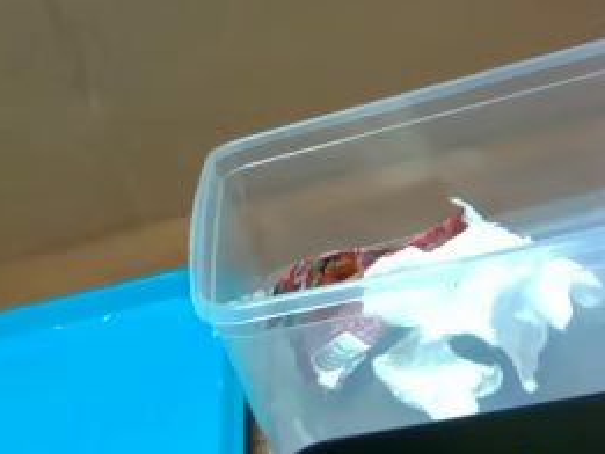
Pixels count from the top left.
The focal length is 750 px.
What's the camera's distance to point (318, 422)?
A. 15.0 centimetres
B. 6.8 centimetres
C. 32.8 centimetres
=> C
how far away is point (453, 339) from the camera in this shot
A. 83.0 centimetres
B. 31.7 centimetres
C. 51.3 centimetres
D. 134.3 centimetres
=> B
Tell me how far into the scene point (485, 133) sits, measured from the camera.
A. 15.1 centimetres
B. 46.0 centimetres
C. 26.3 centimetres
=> B
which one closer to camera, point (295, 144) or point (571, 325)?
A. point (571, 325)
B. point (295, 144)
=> A
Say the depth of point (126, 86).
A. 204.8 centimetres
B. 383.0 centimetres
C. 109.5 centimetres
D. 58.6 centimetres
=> D
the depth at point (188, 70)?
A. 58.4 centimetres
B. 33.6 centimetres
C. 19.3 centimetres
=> A
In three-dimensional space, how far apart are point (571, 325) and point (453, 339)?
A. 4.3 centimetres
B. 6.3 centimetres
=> A
